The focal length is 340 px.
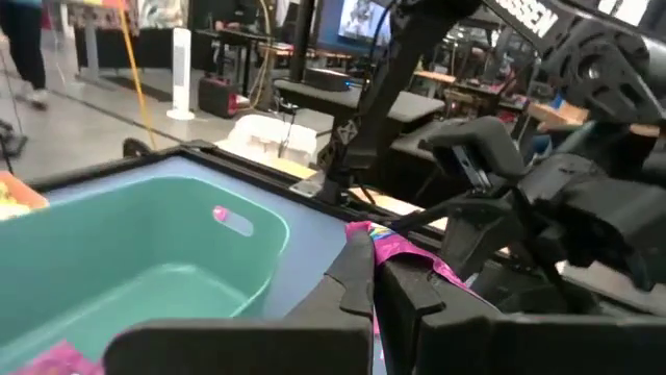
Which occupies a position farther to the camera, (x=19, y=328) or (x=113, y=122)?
(x=113, y=122)

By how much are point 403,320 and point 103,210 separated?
378mm

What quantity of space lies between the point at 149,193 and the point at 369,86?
339 millimetres

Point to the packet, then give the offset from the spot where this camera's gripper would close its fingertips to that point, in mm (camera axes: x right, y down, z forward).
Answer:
[390,247], offset (4, -4, -20)

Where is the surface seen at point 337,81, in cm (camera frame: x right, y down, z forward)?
(0.7, -35.8, 110.6)

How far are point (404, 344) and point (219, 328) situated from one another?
4.6cm

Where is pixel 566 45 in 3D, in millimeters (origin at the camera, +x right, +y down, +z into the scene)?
(177, -111, 255)

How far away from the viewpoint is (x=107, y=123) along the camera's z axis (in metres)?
3.263

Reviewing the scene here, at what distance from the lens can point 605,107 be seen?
0.235m

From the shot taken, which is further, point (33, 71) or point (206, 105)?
point (206, 105)

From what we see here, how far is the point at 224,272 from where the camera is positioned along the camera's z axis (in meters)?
0.409

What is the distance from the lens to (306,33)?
109.9cm

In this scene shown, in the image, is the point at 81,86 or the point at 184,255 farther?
the point at 81,86

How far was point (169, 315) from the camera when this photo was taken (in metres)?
0.364

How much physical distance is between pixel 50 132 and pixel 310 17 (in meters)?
2.886

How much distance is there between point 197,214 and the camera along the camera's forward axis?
40.8cm

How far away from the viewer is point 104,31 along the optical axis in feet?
14.665

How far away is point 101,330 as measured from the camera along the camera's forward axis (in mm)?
332
